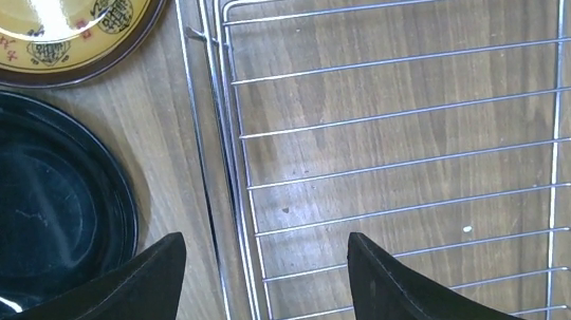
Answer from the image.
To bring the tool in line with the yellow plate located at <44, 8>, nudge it left.
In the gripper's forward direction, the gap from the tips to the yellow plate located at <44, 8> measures 13.9 cm.
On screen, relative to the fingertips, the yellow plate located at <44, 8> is higher.
